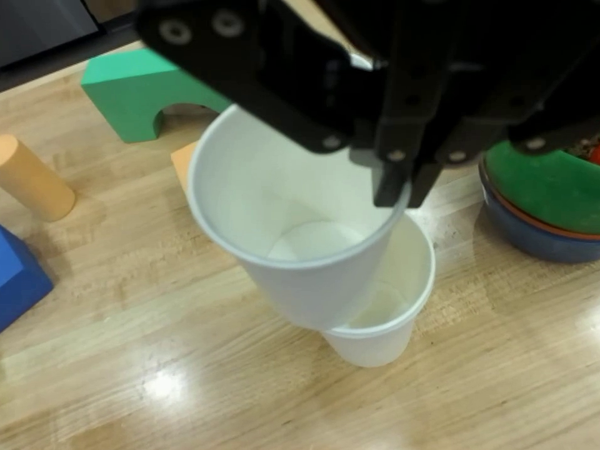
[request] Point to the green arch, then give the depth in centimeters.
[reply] (135, 88), 41.7 cm
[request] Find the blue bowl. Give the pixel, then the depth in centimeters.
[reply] (554, 246), 30.2 cm
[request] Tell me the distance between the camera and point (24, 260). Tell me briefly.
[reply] Close to 37.8 cm.
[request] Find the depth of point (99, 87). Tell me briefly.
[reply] 41.5 cm, roughly.
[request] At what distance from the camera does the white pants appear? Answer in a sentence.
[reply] The camera can't see the white pants from here.
